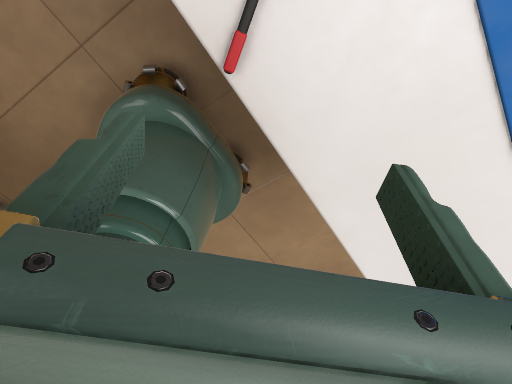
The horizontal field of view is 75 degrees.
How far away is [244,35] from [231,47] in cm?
1.6

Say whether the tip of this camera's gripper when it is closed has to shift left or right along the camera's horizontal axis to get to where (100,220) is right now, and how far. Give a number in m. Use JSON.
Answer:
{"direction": "left", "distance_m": 0.056}

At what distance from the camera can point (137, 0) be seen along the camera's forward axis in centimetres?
93.5

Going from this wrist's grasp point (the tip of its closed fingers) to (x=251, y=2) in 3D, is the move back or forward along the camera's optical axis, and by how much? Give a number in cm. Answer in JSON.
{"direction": "forward", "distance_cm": 14.4}

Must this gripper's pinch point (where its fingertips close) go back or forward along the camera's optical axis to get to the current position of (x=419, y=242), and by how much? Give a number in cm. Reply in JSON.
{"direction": "back", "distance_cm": 3.1}

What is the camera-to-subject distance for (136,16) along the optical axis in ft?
3.14

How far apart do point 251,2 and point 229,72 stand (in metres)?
0.07

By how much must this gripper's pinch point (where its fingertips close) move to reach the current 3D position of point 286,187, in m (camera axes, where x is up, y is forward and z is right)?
(0.002, 1.134, 0.112)

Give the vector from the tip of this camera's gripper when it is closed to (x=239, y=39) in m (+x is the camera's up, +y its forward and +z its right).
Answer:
(0.128, 0.161, -0.021)

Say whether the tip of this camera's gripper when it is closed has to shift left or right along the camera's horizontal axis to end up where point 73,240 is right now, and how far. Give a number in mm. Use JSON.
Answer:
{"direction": "left", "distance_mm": 40}

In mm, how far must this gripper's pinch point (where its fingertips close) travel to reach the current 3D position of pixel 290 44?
216

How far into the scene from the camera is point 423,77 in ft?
1.11

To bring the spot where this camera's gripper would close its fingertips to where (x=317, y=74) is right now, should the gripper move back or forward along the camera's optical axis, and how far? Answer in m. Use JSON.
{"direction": "forward", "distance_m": 0.187}

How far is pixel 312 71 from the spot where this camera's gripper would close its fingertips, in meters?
0.22

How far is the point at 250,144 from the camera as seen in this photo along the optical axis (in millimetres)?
1184

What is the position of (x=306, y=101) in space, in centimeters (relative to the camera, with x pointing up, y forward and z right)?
(9.7, 35.5, 5.4)

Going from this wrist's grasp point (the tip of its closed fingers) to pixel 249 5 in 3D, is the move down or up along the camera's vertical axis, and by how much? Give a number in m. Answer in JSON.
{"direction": "up", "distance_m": 0.152}

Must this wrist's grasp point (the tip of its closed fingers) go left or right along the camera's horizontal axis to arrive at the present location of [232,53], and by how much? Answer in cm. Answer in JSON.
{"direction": "left", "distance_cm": 2.8}

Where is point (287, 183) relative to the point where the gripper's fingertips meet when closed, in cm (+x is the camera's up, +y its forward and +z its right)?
(1.7, 112.4, 11.5)
